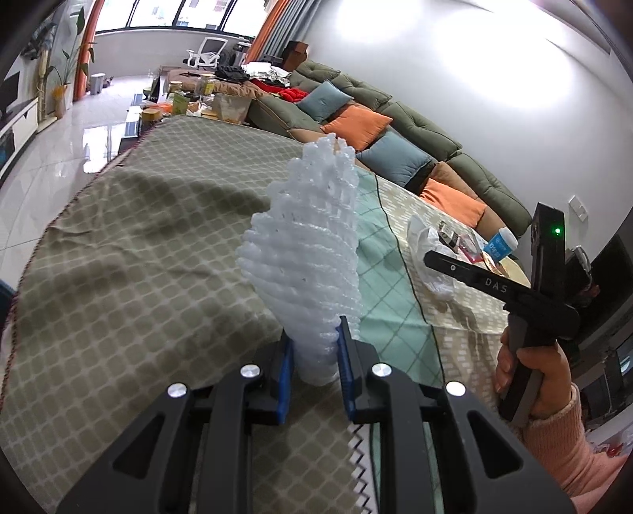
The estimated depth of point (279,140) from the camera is 10.7 in.
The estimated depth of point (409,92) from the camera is 62.2 in.
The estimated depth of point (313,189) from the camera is 3.4 in.
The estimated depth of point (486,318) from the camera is 10.2 in.
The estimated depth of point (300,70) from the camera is 82.2 in.
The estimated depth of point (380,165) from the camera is 55.8 in.
